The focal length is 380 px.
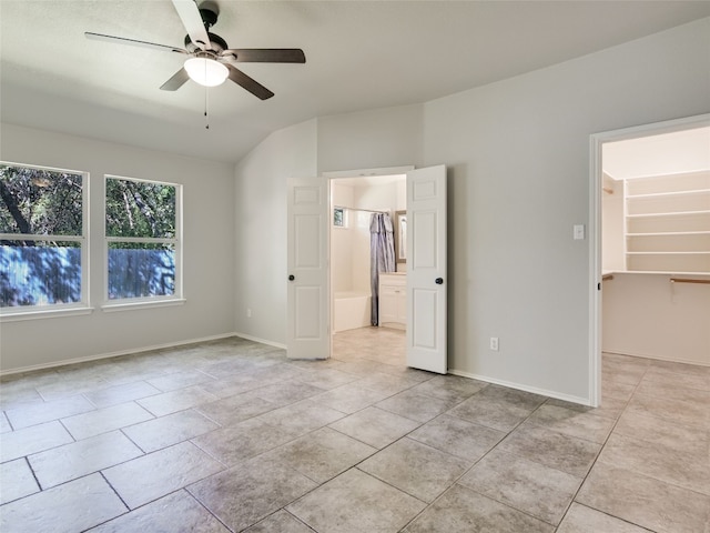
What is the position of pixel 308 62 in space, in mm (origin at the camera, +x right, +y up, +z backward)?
(-385, 1700, -3203)

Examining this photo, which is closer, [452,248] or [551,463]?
[551,463]

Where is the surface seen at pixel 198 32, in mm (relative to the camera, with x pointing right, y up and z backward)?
(-906, 1347, -2213)

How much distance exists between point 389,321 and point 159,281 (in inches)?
141

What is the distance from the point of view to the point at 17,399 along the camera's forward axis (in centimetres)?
323

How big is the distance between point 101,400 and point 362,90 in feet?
11.9

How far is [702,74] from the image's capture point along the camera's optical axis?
2.63 metres

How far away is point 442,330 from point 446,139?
1924 millimetres

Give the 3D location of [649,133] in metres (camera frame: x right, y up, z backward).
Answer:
(2.16, 0.97, -2.81)

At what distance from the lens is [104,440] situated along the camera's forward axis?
2527 millimetres

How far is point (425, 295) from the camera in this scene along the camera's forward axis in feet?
13.0

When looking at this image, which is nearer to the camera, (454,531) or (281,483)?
(454,531)

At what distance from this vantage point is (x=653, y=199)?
4676 millimetres

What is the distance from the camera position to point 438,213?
12.5ft

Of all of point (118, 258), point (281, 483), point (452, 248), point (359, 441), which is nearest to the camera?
point (281, 483)

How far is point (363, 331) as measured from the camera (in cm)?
625

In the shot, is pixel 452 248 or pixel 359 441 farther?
pixel 452 248

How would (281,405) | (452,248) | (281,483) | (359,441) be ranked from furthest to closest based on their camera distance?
1. (452,248)
2. (281,405)
3. (359,441)
4. (281,483)

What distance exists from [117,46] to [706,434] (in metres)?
5.05

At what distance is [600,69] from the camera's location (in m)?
3.00

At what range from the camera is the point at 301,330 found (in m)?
4.48

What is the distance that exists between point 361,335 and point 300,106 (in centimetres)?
336

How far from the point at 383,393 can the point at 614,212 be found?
381 cm
